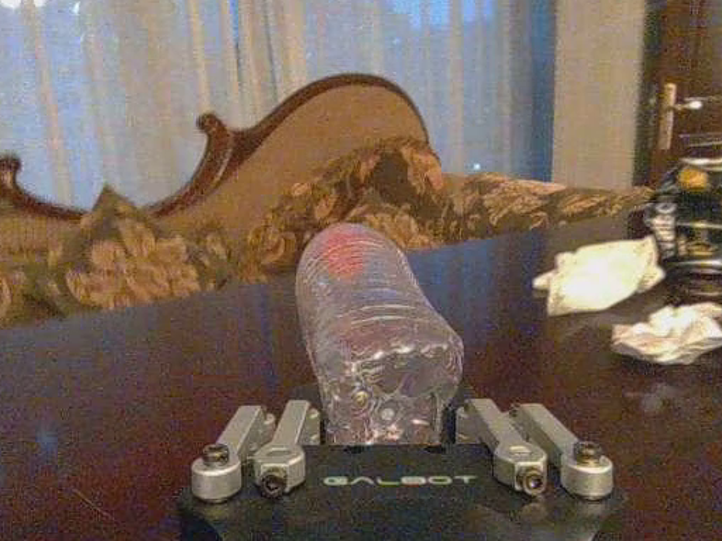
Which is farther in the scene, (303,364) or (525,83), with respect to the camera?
(525,83)

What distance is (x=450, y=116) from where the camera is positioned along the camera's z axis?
287.7 centimetres

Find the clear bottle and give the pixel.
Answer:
(365, 333)

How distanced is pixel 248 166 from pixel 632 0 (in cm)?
162.3

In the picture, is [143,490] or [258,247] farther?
[258,247]

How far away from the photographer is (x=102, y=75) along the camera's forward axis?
210.7 cm

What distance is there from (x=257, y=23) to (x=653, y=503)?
2.469m

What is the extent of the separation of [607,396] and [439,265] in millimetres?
283

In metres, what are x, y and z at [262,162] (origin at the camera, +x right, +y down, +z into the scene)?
(-0.319, -0.351, 1.801)

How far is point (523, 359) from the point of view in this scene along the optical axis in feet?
1.195

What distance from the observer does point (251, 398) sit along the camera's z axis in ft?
1.096

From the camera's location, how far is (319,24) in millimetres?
2477

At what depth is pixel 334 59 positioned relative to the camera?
100.03 inches

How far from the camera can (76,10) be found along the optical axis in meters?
2.015

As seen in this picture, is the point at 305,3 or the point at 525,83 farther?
the point at 525,83

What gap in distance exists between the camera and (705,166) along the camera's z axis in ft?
1.609

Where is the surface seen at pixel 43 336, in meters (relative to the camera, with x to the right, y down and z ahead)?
(-0.262, 0.054, 0.451)

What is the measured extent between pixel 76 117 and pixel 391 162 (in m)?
1.260
